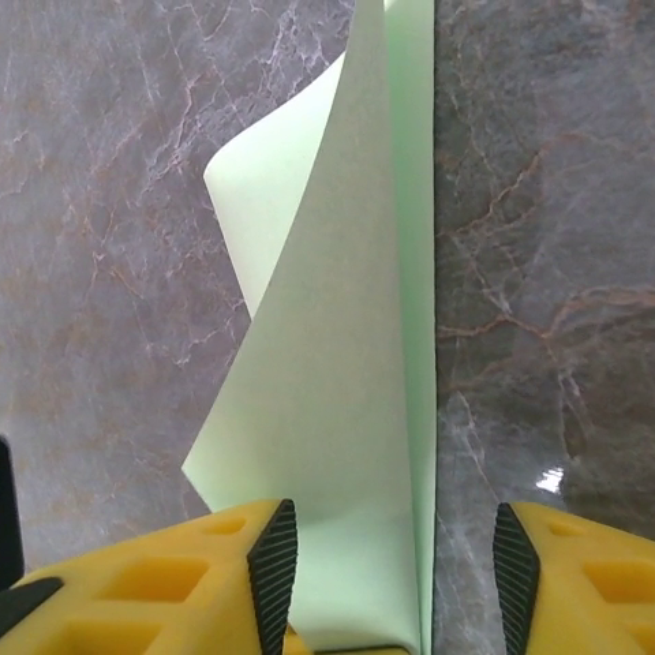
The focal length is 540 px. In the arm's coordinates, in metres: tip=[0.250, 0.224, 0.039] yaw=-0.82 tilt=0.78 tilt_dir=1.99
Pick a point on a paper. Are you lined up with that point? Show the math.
Paper: pixel (321, 422)
Where the gripper would land if lowered straight down: (476, 473)
Gap right in the image ≈ -0.027 m
Gap up in the image ≈ 0.010 m
Image right, in the arm's axes = (cos(yaw), sin(yaw)) = (cos(-0.82), sin(-0.82)) = (0.682, -0.731)
Image up, in the arm's axes = (-sin(yaw), cos(yaw)) = (0.731, 0.682)
Move = gap right · image right + gap up · image up = -0.027 · (0.682, -0.731) + 0.010 · (0.731, 0.682) = (-0.011, 0.027) m
Goal = tip + move = (0.250, 0.224) + (-0.011, 0.027) = (0.239, 0.251) m
Length of the move = √((-0.011)² + 0.027²) = 0.029 m
Lined up (within 0.02 m)? 0.029 ≥ 0.02, so no
